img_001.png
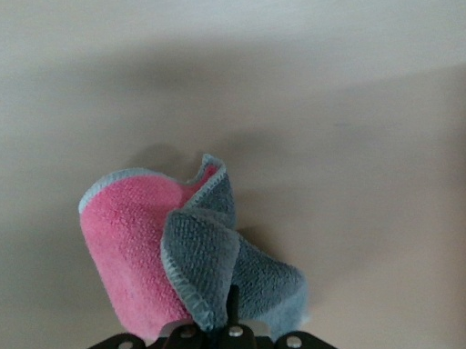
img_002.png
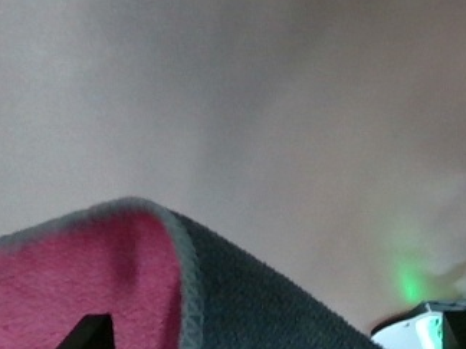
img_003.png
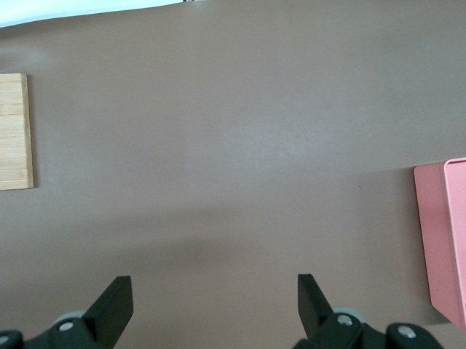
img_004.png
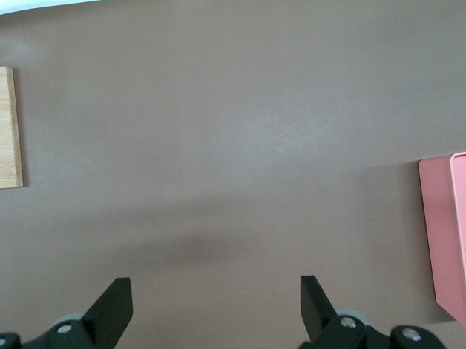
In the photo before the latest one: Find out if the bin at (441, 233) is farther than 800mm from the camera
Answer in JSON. {"estimate": false}
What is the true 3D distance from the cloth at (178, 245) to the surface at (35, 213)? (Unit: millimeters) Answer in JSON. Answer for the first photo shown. {"estimate_mm": 191}
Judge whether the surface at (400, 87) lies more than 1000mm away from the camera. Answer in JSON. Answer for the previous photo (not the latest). {"estimate": false}
